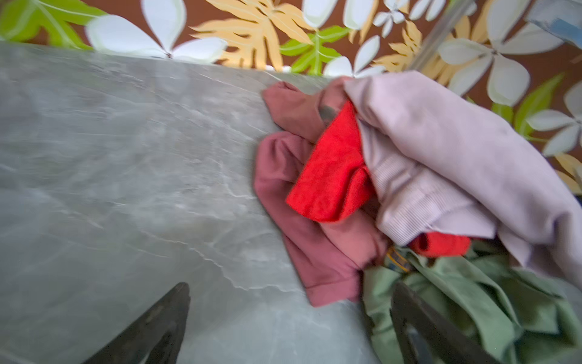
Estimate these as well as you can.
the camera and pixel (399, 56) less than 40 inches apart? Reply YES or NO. YES
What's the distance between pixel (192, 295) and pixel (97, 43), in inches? 17 inches
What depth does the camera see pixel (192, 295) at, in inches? 8 inches
